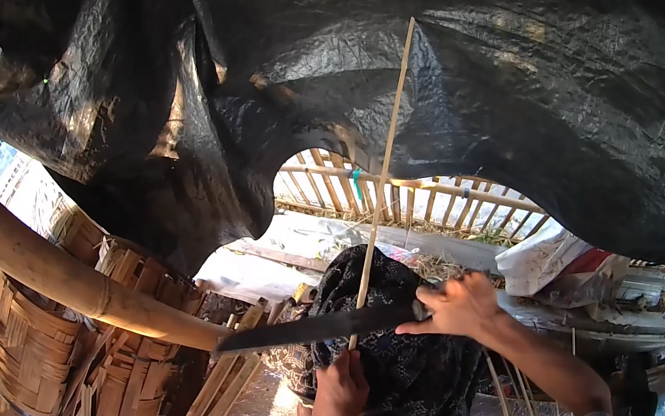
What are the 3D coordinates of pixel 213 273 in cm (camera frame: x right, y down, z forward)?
(-65.7, 36.5, 140.6)

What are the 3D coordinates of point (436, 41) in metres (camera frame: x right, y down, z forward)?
(0.264, -0.422, 0.576)

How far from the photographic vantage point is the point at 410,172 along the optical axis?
0.849 m

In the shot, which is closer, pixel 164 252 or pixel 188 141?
pixel 188 141

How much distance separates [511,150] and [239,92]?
0.865 m

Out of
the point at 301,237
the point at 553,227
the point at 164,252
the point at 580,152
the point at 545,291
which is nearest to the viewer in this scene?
the point at 580,152

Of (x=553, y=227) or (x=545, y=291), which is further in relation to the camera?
(x=545, y=291)

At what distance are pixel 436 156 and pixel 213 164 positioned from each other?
73.1 cm

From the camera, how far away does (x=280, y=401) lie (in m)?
0.557

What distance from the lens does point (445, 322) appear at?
0.307m

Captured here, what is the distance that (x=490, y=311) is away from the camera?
0.295 meters

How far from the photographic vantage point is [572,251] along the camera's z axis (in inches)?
27.57

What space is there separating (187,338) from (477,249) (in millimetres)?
1224

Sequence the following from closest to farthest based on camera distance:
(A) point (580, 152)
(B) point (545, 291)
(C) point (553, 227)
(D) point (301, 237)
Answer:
(A) point (580, 152) → (C) point (553, 227) → (B) point (545, 291) → (D) point (301, 237)

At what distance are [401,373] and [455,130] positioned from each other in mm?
693

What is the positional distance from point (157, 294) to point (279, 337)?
421mm

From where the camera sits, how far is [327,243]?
1466 millimetres

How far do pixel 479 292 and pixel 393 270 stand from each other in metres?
0.172

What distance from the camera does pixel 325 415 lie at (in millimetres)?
264

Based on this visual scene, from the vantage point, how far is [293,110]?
93.0cm

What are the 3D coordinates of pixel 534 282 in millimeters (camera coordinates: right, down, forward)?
(857, 320, 914)

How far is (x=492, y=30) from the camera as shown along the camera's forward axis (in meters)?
0.452

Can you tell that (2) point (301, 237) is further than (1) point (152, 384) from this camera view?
Yes
